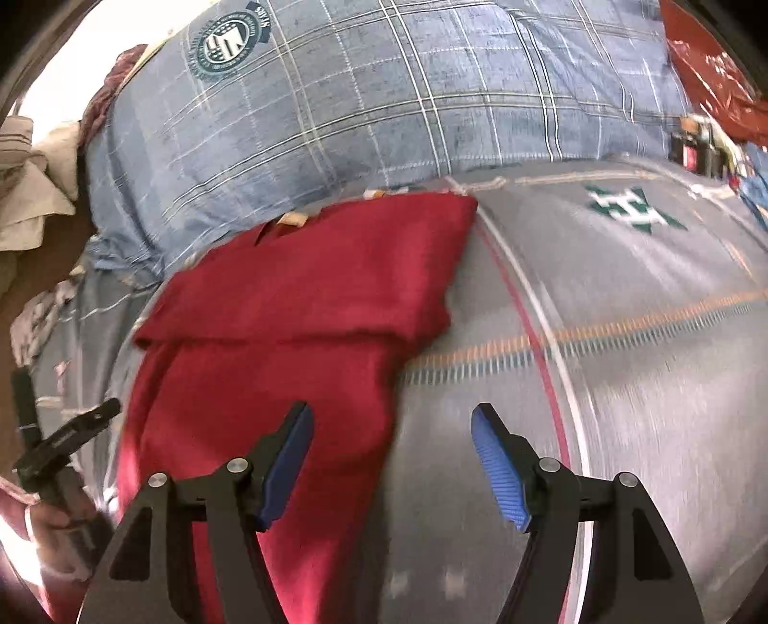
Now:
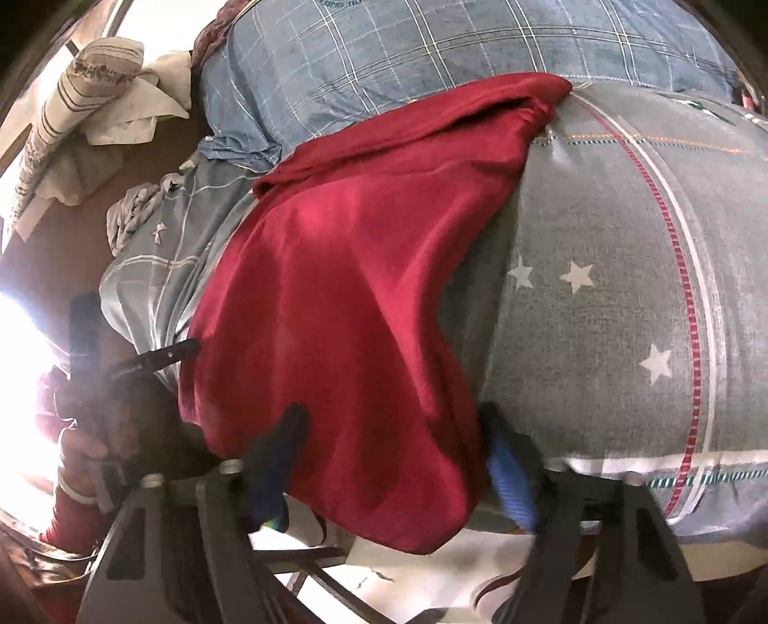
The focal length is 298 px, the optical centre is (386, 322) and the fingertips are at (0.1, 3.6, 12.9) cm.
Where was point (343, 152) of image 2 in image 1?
[204, 333]
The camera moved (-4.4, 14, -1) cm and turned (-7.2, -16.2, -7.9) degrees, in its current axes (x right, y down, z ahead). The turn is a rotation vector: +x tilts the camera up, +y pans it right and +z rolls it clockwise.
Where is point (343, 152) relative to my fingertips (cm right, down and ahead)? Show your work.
In image 1: (204, 333)
Lens distortion: too large to triangulate
Depth by eye: about 27.2 cm
Right of the camera: about -4.5 cm
Down from the camera: about -17.8 cm
Offset = (right, down, depth) - fingertips = (-4.5, -17.8, 27.2) - (0.1, 3.6, 12.9) = (-4.6, -21.4, 14.3) cm
Between the fingers? no
